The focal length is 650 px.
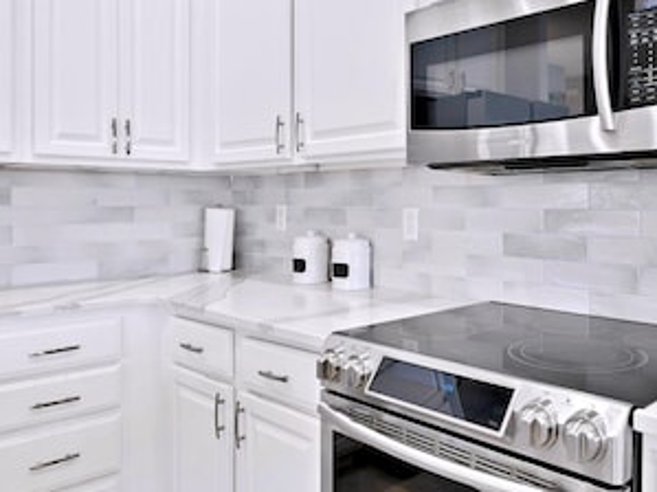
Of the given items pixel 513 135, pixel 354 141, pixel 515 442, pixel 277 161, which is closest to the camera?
pixel 515 442

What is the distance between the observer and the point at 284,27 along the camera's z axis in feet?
7.63

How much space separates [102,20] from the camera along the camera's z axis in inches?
102

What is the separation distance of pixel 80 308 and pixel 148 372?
1.04ft

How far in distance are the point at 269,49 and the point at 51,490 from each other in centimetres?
162

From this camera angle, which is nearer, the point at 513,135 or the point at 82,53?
the point at 513,135

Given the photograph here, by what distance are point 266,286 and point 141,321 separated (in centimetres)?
44

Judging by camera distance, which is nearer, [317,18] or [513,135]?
[513,135]

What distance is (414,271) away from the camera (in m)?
2.26

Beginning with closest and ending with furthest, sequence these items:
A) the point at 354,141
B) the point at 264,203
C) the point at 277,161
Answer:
the point at 354,141 → the point at 277,161 → the point at 264,203

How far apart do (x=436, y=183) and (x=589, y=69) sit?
90 centimetres

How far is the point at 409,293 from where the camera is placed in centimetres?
225

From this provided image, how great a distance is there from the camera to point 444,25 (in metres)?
1.63

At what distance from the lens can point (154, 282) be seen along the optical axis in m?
2.84

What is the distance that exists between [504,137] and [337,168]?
44.1 inches

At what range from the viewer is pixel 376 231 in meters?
2.41

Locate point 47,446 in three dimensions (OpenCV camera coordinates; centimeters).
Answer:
(-85, 62, 230)

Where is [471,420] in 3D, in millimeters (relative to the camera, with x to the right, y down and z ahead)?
(273, 326, 1207)

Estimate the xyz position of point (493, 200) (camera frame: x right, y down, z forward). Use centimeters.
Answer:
(52, -14, 197)

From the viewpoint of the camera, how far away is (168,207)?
310 cm

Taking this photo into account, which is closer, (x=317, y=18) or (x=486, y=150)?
(x=486, y=150)

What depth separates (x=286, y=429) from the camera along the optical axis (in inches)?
70.7

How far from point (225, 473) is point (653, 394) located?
4.63 ft
